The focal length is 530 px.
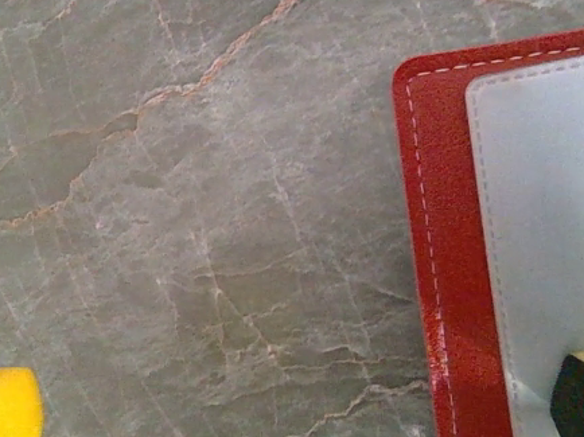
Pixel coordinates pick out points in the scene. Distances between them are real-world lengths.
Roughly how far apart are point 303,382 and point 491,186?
2.21 inches

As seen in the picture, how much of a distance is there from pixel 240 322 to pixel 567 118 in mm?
77

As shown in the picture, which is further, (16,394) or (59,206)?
(59,206)

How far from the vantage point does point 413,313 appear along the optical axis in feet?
0.349

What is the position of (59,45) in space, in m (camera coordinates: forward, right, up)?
(0.125, -0.056, 0.042)

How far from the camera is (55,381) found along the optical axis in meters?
0.135

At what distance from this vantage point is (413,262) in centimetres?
10.5

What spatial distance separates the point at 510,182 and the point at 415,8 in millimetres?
38

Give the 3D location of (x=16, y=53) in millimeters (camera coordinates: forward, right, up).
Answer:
(130, -69, 42)

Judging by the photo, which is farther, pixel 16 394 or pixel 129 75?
pixel 129 75

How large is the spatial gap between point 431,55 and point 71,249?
9.4 cm

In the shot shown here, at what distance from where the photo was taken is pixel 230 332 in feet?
0.391

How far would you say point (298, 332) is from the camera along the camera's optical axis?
0.114 meters

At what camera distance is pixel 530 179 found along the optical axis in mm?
97

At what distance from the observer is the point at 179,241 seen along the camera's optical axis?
0.121m

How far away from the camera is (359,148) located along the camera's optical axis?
0.349 feet

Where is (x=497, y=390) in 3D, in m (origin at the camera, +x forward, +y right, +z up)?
(0.102, 0.039, -0.033)

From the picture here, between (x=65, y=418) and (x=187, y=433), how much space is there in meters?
0.035

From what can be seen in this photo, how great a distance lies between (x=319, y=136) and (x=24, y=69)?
7.8cm

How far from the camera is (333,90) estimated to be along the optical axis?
107mm

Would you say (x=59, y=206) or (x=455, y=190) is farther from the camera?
(x=59, y=206)
